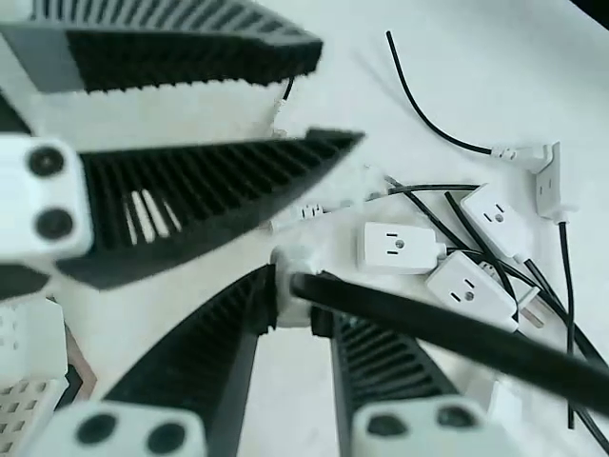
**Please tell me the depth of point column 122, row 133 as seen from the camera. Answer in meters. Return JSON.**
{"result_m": 0.310}

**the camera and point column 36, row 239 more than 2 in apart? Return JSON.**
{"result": true}

